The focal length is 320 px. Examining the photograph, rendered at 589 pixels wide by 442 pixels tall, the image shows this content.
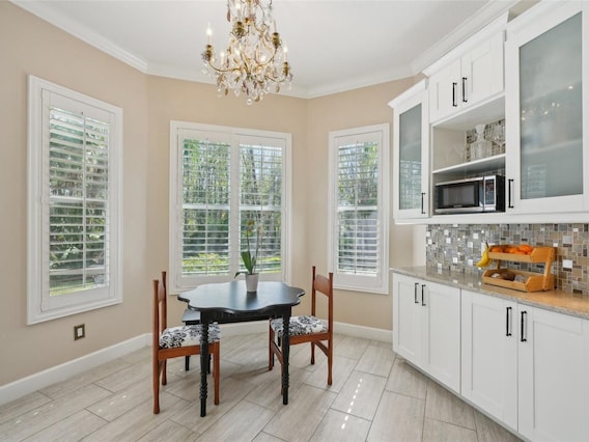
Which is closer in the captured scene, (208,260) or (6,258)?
(6,258)

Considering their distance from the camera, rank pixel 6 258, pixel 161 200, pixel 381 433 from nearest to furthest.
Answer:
pixel 381 433 < pixel 6 258 < pixel 161 200

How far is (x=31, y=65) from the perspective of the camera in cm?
249

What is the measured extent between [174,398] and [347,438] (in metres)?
1.29

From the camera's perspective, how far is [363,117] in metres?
3.63

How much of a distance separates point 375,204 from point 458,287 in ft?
4.78

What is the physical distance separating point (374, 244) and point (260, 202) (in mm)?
1401

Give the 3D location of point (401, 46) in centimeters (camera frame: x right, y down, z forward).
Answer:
(102, -166, 300)

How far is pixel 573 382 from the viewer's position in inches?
60.2

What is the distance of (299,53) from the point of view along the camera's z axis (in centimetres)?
316

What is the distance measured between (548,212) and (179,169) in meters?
3.22

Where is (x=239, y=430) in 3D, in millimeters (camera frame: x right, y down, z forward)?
(-350, 1323, 2007)

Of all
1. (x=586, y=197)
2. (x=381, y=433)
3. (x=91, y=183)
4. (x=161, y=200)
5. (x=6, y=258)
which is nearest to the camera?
(x=586, y=197)

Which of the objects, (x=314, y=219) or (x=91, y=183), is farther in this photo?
(x=314, y=219)

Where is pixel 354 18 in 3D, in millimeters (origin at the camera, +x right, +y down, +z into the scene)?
(493, -1670, 2597)

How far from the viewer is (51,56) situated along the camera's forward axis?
2620 mm

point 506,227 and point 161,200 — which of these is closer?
point 506,227

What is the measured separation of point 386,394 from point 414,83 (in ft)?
9.79

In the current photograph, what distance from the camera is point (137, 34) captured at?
114 inches

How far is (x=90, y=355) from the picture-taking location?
2864 millimetres

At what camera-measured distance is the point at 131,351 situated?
3209 millimetres

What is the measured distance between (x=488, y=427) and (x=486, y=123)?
2.21m

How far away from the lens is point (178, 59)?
3310mm
